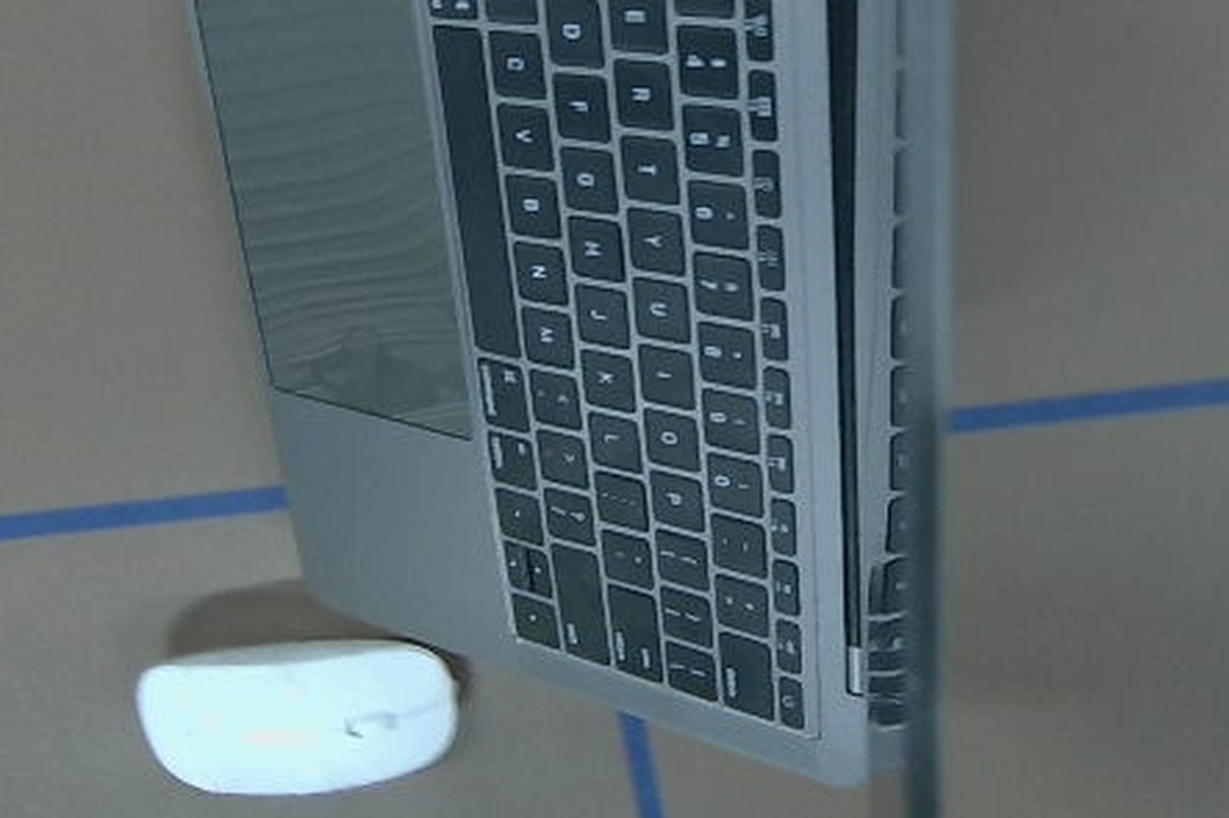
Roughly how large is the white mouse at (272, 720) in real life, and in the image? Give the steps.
True size ≈ 10.7 cm
Endpoints: (149, 734), (452, 701)
Size in pixels = √((452 - 149)² + (734 - 701)²) = 305 px
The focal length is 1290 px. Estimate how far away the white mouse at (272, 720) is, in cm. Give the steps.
Distance = focal length · true size / size in pixels = 1290 · 10.7 / 305 = 45.3 cm
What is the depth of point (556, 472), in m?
0.36
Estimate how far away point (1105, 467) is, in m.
0.45
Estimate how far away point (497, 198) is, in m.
0.34
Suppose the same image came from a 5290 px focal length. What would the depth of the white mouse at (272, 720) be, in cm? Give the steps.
Distance = focal length · true size / size in pixels = 5290 · 10.7 / 305 = 185.6 cm
